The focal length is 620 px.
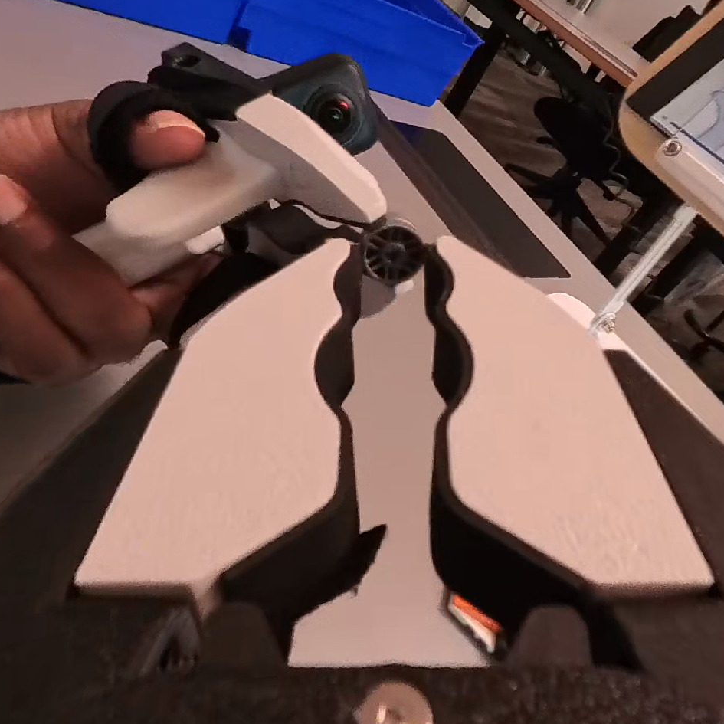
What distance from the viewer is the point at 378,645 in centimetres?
26.6

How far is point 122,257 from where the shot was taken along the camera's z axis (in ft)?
0.63

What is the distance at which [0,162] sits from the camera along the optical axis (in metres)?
0.20

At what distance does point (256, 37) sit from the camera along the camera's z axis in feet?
1.96

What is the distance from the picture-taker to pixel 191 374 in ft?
0.30

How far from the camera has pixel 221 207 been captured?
0.509 ft

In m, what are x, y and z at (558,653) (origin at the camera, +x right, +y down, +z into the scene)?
(0.018, 0.026, 0.060)

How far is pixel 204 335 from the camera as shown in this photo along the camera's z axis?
100 mm

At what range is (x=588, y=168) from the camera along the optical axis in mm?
2246

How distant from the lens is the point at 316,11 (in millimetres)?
589
